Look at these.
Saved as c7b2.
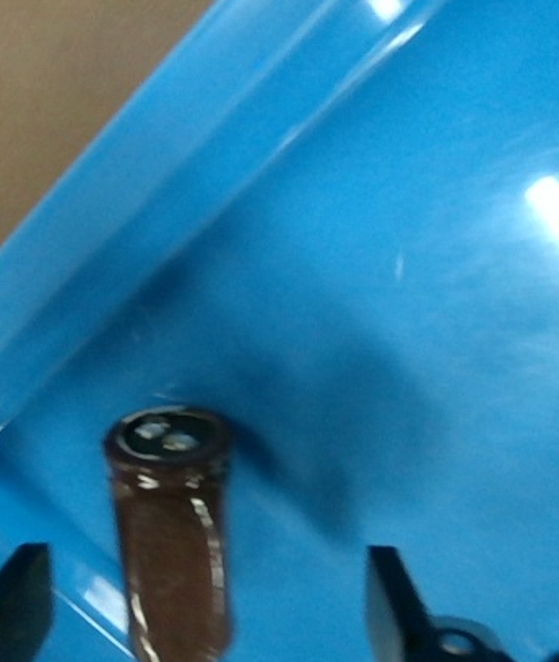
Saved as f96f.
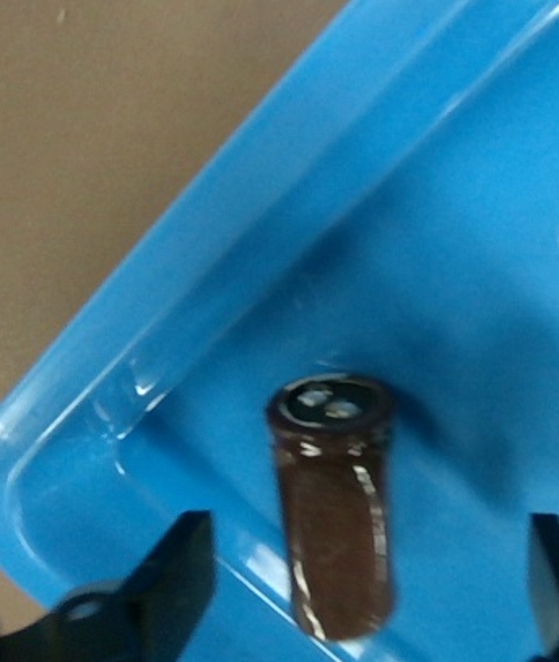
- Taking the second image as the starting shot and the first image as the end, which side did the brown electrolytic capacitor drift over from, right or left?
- Right
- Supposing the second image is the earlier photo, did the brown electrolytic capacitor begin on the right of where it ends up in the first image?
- Yes
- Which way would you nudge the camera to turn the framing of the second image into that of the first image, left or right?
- Right
